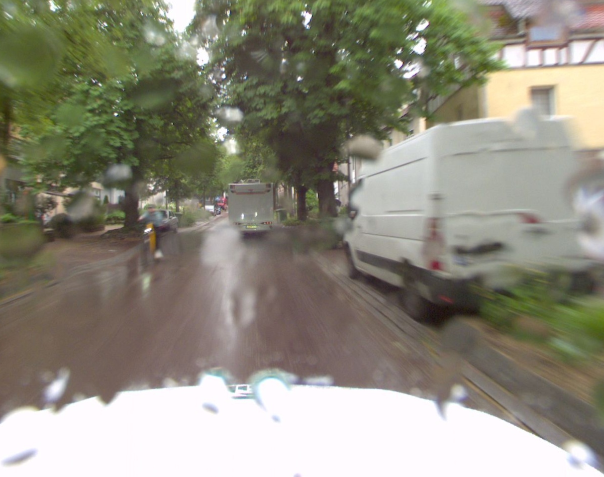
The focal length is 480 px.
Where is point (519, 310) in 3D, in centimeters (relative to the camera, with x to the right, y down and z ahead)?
(212, 69, 523)

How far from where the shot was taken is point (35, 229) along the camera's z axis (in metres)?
18.7

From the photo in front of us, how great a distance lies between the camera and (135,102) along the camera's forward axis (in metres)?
18.3

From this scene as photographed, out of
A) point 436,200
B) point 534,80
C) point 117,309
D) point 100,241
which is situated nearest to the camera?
point 436,200

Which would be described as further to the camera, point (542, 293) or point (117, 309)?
point (117, 309)

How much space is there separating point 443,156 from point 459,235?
0.94 m

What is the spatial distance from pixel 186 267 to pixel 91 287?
317cm

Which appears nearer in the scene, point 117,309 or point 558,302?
point 558,302

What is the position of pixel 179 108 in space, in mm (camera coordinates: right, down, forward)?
(-6701, -6906, 24878)

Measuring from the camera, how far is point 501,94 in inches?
670

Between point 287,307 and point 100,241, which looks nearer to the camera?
point 287,307

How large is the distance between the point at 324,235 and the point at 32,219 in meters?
13.1

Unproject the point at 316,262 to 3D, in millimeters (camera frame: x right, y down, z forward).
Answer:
(278, 600, 12955)

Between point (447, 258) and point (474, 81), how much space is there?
10568 millimetres

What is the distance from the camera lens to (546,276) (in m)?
5.94

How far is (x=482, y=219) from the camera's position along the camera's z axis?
19.4ft

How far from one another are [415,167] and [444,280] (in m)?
1.45

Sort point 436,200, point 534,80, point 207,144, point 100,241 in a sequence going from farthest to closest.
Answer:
1. point 207,144
2. point 100,241
3. point 534,80
4. point 436,200

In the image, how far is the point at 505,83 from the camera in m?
17.0

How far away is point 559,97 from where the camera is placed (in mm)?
17014

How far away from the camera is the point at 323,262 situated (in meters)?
13.0

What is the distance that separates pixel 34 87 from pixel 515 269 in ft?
30.4

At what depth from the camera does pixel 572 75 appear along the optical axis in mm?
16930
